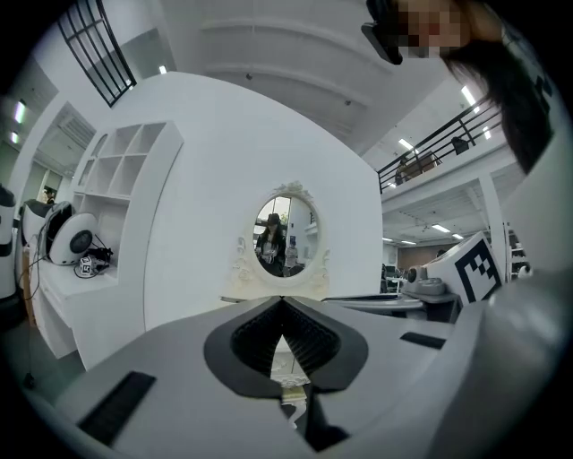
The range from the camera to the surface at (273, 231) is 89 cm.
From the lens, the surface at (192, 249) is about 78 cm away.
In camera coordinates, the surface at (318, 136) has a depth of 113 cm.
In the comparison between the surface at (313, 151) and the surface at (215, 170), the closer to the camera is the surface at (215, 170).
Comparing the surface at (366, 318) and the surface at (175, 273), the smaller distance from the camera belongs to the surface at (366, 318).
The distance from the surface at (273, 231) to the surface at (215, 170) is 63 cm.
